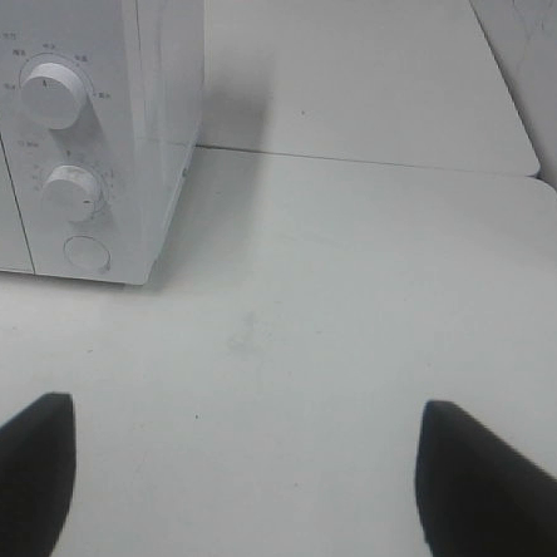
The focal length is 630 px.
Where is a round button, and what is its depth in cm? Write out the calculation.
Pixel: (54, 97)
Edges: (37, 122), (67, 68)
Size in the image = sqrt((67 - 37)**2 + (122 - 68)**2) = 62 px
True size ~ 4.0 cm
Distance = focal length * true size / size in the image = 630 * 4.0 / 62 = 40.6 cm
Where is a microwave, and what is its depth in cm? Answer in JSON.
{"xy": [25, 131], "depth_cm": 42.3}
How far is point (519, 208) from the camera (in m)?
0.63
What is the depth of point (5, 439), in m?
0.09
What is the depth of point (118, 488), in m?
0.40
